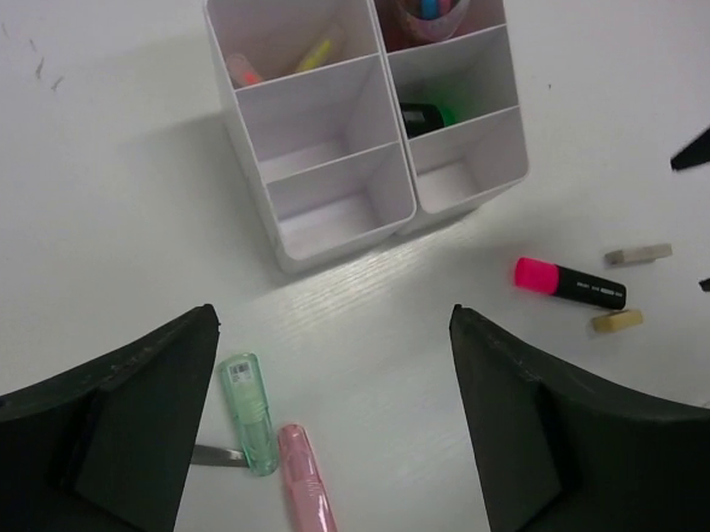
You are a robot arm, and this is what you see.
(1) Can you estimate how far the point at <46, 407> is from the point at <552, 88> (mm)? Number only.
Solution: 493
(2) Tell which is farther away: the point at <179, 291> or the point at <593, 235>.
Solution: point at <593, 235>
(3) Which has more distance from the camera: the point at <145, 381> or the point at <13, 134>?
Solution: point at <13, 134>
(4) Distance of the point at <46, 407> from the lens (mm)? Number only.
Solution: 72
(5) How far back from the lens is the point at <552, 88> (mm)? Number only.
Solution: 456
